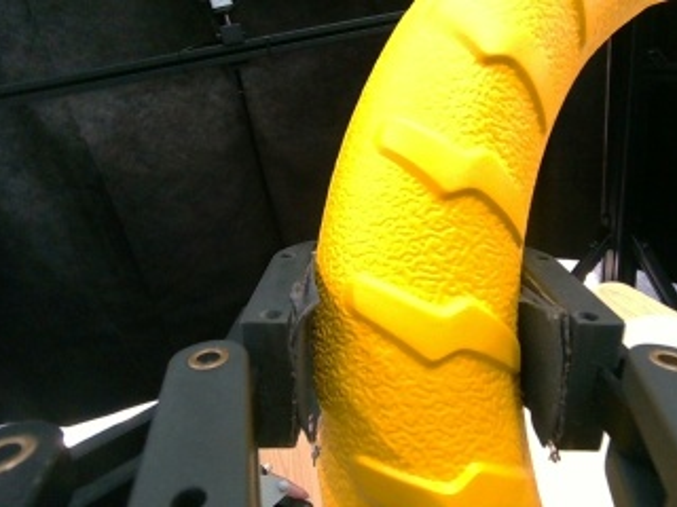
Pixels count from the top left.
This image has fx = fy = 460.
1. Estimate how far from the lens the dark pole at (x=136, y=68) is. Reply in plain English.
Seen from the camera, the dark pole at (x=136, y=68) lies at a depth of 984 mm.
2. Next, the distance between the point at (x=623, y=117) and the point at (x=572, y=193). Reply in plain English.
The direct distance between the point at (x=623, y=117) and the point at (x=572, y=193) works out to 261 mm.
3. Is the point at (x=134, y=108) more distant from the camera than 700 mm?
yes
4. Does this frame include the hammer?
no
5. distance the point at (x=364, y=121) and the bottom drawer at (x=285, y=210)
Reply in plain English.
I can't find the bottom drawer in this picture.
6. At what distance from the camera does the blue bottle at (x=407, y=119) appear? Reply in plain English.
This image doesn't seem to have a blue bottle in it.
